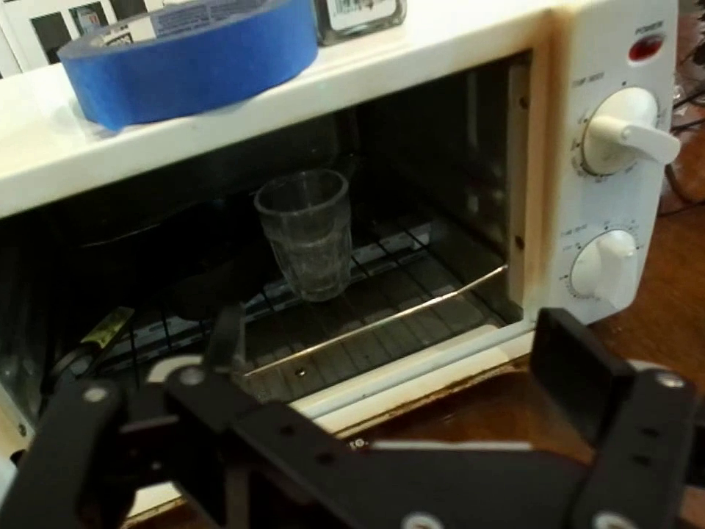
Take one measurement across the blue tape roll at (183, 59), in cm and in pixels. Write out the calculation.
Actual span ≈ 9.5 cm
Opposite edges: (74, 89), (313, 24)
Span in the image = √((313 − 74)² + (89 − 24)²) = 248 px
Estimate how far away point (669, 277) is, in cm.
35.9
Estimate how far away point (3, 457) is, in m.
0.237
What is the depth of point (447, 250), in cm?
36.3
